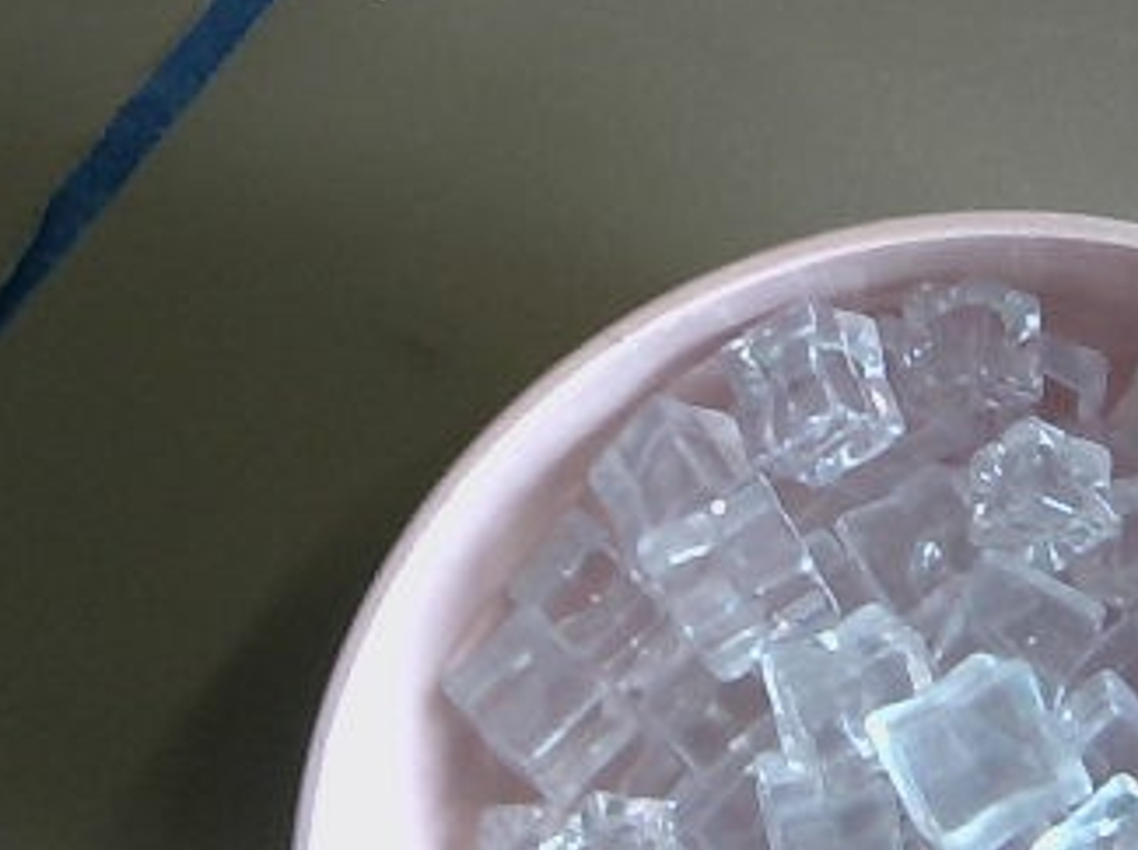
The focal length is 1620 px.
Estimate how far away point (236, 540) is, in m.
0.33
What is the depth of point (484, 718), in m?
0.28
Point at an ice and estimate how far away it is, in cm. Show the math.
Location: (975, 753)
Endpoints: (935, 684), (1024, 835)
Size in pixels = √((1024 − 935)² + (835 − 684)²) = 175 px
Actual size ≈ 2.7 cm
Depth = focal length × actual size / size in pixels = 1620 × 2.7 / 175 = 25.0 cm
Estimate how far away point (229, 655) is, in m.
0.33
